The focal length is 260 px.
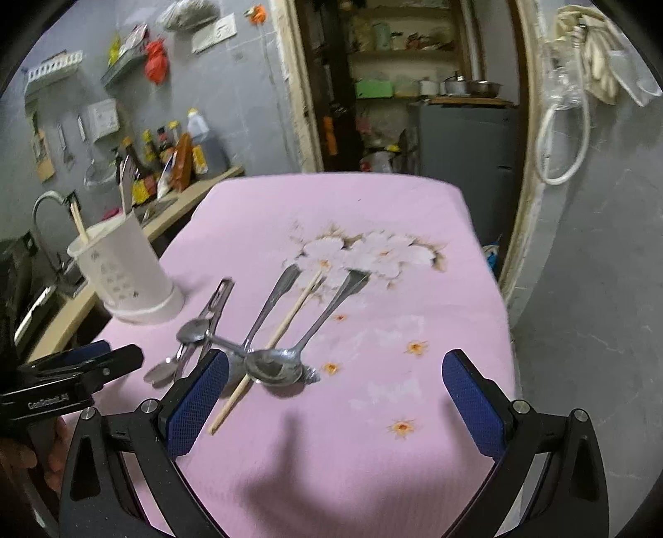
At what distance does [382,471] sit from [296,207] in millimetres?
383

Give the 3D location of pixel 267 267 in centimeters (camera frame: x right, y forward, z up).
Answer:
(-8.0, 30.4, 1.5)

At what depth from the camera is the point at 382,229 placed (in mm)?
330

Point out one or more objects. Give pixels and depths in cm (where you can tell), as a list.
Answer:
- doorway (414,104)
- holder (124,277): 21.0 cm
- chopstick (289,319): 22.5 cm

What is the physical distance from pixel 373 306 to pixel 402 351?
0.183ft

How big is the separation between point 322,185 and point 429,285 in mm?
288

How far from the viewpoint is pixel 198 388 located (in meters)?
0.079

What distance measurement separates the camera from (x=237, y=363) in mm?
194

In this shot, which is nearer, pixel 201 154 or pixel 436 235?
pixel 436 235

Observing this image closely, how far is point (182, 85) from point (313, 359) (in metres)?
0.966

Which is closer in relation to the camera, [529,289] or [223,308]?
[223,308]

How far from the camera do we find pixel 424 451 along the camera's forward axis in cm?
12.5

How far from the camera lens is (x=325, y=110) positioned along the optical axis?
1128 millimetres

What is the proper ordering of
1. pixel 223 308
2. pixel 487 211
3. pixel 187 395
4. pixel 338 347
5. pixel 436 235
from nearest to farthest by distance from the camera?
pixel 187 395, pixel 338 347, pixel 223 308, pixel 436 235, pixel 487 211

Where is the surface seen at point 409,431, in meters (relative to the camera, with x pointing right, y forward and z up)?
(0.049, 0.137, -0.097)

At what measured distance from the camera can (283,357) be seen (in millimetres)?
188

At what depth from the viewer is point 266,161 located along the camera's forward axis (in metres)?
0.737

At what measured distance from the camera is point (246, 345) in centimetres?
21.0
